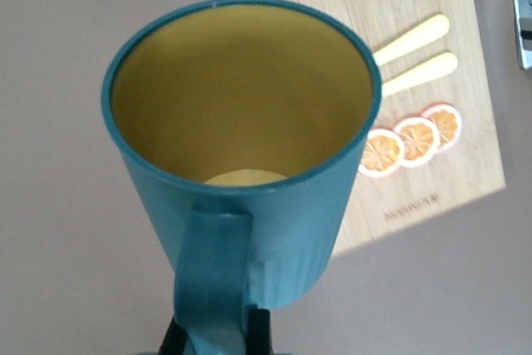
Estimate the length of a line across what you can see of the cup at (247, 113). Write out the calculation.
True span ~ 11.2 cm
Edges: (207, 1), (310, 287)
Span in pixels = sqrt((310 - 207)**2 + (287 - 1)**2) = 304 px
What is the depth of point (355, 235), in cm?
55.8
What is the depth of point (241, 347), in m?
0.13
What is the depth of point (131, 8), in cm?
44.8
